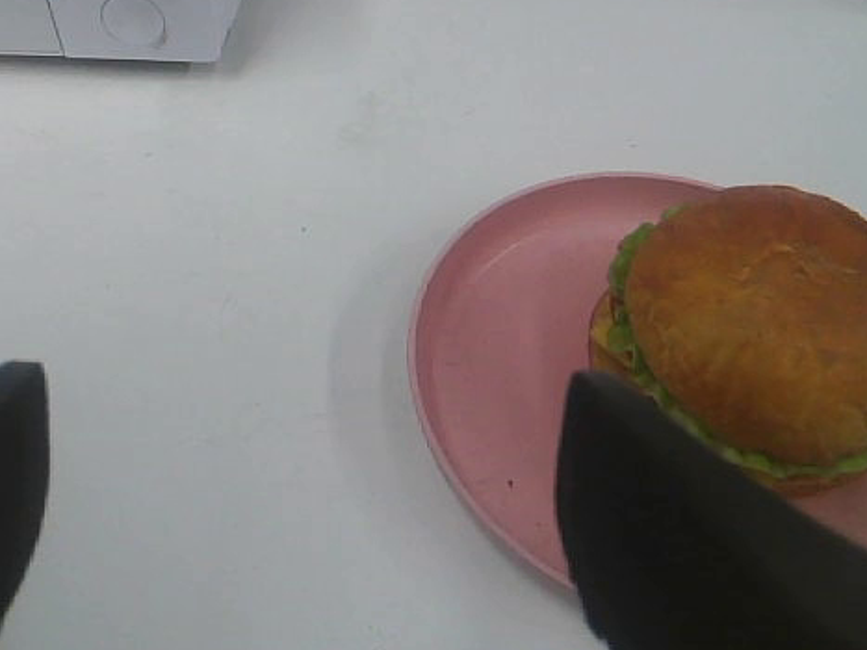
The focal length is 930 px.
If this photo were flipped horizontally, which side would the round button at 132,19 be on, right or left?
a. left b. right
b
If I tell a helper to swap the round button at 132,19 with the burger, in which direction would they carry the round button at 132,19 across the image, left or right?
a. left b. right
b
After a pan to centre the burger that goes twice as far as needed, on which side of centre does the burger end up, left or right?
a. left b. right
a
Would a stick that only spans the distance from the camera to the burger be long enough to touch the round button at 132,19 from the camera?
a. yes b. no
b
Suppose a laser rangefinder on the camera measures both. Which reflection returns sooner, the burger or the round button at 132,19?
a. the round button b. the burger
b
